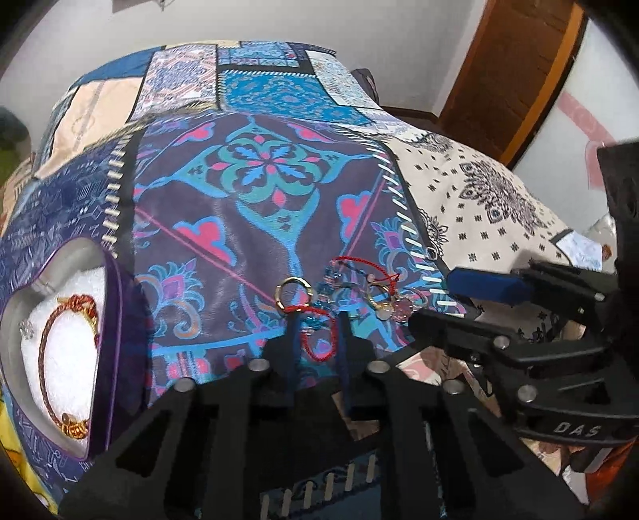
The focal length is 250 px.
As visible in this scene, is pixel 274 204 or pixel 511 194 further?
pixel 511 194

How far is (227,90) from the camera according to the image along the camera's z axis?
363mm

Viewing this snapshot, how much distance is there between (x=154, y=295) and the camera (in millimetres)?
104

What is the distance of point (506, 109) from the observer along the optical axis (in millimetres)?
1075

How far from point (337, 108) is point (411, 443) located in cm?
48.2

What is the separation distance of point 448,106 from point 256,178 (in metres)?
2.14

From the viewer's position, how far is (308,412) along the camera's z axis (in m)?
0.09

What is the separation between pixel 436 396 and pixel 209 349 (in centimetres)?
9.5

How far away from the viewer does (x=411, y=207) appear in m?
0.18

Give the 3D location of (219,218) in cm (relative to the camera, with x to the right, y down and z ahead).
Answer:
(-5.6, -2.2, 12.6)

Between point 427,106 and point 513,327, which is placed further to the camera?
point 427,106

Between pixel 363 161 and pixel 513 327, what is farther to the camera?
pixel 363 161

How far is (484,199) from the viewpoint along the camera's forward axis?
0.17 m

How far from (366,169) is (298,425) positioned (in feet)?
0.54

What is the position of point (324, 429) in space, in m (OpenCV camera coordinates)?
(0.002, 0.075, 0.089)

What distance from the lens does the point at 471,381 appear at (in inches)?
4.43

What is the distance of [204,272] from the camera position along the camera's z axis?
116mm
